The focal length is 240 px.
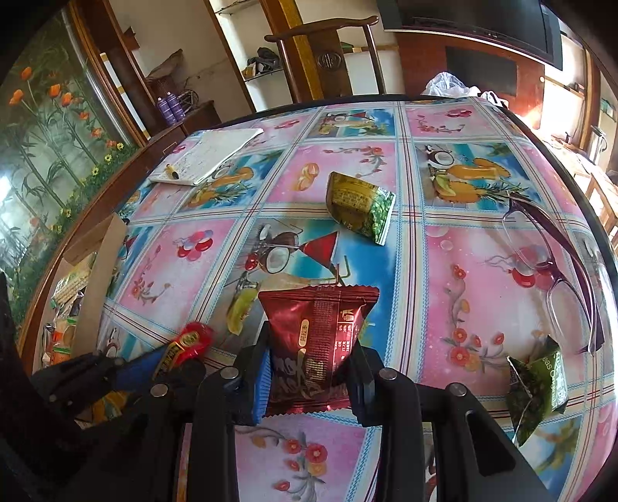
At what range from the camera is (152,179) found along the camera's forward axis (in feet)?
1.337

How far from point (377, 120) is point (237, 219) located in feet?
0.867

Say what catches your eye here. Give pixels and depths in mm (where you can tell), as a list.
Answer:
- red candy packet (189, 343): 132 mm
- crumpled green packet (537, 390)
- pen (172, 172): 380 mm
- yellow-green packet (357, 206): 165 mm
- notepad (208, 154): 386 mm
- cardboard box (96, 278)

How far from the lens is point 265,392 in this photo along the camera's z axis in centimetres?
8.1

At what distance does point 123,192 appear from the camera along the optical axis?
3.095ft

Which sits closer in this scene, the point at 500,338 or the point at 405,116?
the point at 500,338

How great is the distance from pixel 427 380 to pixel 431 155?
22.9 centimetres

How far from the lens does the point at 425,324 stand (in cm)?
12.5

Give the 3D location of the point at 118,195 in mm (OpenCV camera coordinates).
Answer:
(-979, -372, 920)

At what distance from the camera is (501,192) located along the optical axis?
0.514ft

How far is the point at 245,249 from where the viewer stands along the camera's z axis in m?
0.201

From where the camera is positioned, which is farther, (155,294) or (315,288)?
(155,294)

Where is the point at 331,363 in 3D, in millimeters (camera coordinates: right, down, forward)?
(11, 39, 89)

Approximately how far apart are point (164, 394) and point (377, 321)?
0.388 feet

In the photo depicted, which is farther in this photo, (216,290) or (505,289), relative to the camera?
(216,290)

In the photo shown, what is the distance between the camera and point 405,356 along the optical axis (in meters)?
0.119

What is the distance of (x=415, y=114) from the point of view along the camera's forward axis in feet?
0.958

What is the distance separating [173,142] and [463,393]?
1.600 m
